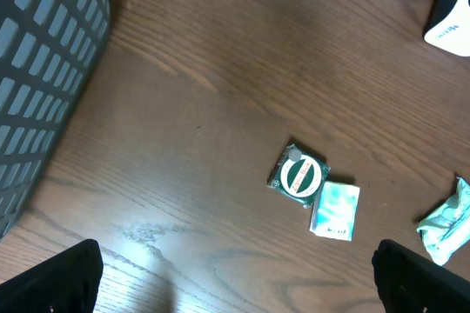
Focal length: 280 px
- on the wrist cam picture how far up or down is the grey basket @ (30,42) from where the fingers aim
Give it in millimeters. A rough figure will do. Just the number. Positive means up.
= 57
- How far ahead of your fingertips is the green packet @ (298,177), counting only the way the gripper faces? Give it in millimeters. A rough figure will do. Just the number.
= 256
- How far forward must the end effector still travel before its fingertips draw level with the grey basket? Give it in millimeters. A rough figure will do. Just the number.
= 158
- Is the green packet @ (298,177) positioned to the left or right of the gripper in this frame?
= right
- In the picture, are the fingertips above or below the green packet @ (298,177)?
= below
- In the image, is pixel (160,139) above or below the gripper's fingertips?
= above
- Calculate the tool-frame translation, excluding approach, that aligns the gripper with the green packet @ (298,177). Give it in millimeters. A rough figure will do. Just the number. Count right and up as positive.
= (83, -118)
